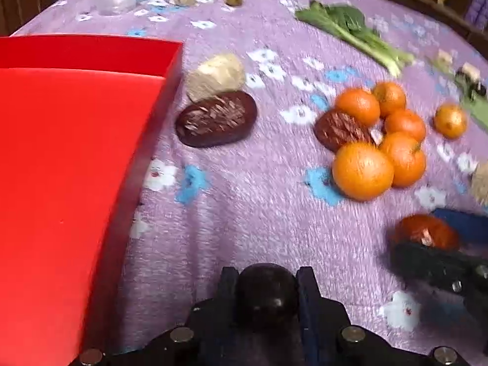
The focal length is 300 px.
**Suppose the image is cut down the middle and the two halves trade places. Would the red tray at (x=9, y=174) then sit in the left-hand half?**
no

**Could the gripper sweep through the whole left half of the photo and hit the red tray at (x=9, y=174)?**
yes

